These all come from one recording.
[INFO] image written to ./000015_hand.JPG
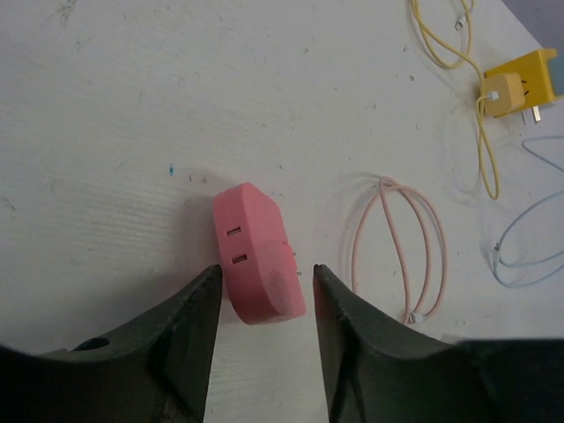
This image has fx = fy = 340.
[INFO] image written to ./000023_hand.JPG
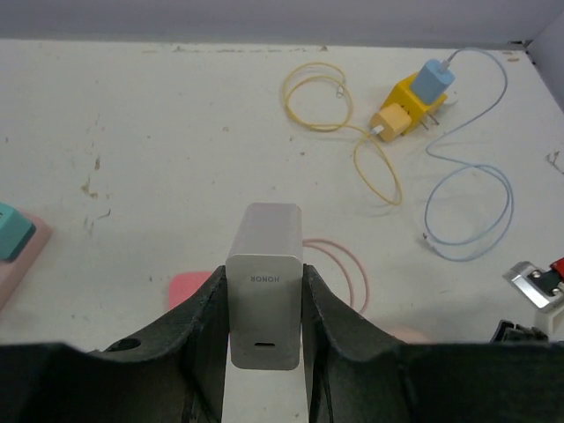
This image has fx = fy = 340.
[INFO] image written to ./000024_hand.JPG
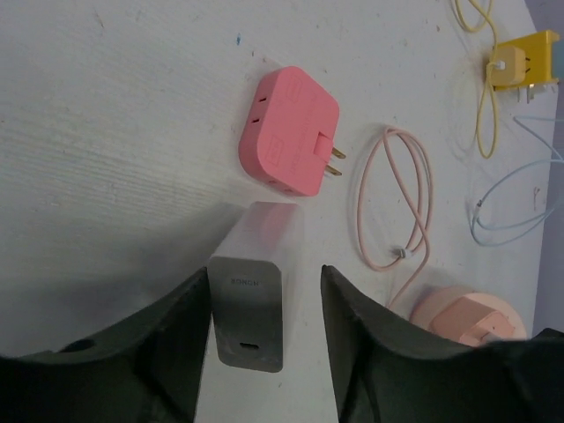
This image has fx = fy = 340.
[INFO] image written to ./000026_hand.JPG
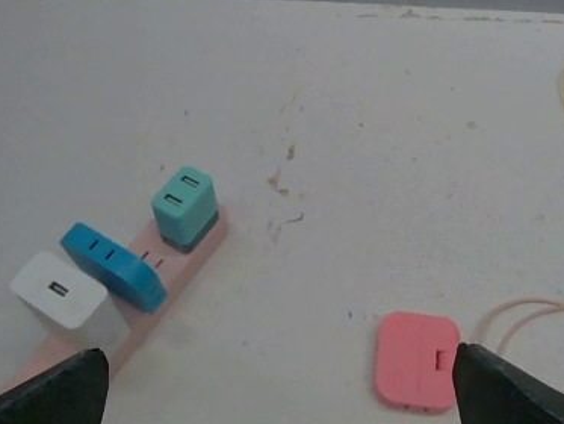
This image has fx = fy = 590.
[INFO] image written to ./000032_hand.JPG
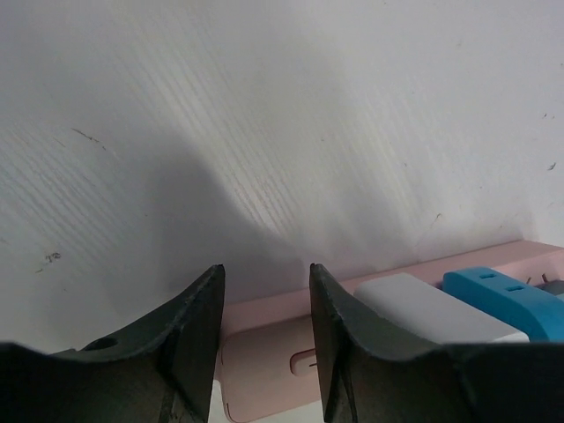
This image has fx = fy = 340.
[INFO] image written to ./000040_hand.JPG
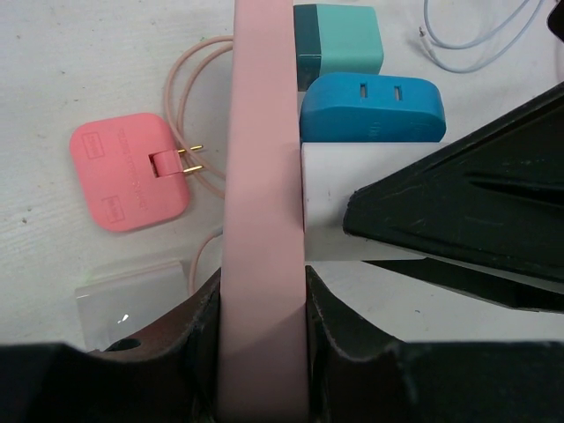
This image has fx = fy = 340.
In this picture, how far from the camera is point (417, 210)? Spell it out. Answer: Nine centimetres
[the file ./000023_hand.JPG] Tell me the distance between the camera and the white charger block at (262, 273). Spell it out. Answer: Twelve centimetres
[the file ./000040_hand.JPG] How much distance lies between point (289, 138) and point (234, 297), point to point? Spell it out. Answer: Six centimetres
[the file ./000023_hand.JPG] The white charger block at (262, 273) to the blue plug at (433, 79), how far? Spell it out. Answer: Forty-three centimetres
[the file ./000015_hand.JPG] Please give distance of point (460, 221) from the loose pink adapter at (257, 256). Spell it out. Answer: Twenty-seven centimetres
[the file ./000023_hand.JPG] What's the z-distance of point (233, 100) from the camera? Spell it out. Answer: Forty-eight centimetres
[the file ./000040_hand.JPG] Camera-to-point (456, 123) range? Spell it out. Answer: Thirty-one centimetres
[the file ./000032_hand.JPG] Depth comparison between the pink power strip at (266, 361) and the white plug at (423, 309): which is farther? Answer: The pink power strip
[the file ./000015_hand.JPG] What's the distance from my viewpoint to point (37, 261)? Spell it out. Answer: Fourteen centimetres
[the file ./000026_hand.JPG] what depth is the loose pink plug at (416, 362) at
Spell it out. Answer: Thirty-eight centimetres
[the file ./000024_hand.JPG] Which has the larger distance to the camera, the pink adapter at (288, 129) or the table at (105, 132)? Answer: The pink adapter
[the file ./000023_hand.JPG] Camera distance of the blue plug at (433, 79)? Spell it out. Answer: Forty-five centimetres
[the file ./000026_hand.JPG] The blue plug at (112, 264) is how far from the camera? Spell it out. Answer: Thirty-five centimetres
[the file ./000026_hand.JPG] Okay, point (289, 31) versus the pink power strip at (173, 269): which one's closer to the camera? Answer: The pink power strip at (173, 269)
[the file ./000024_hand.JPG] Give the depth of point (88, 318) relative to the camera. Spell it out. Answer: Fourteen centimetres
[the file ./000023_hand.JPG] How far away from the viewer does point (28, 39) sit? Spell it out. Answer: Forty-five centimetres
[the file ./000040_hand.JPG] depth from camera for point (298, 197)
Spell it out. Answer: Twelve centimetres
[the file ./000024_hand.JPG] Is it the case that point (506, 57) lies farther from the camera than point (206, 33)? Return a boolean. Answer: True
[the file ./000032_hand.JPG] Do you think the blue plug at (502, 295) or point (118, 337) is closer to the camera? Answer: Point (118, 337)
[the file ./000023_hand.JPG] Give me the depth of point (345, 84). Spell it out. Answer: Fifty-four centimetres
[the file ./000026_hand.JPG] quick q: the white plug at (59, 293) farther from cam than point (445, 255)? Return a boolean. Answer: False
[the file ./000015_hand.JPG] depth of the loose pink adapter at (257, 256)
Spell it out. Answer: Fifteen centimetres
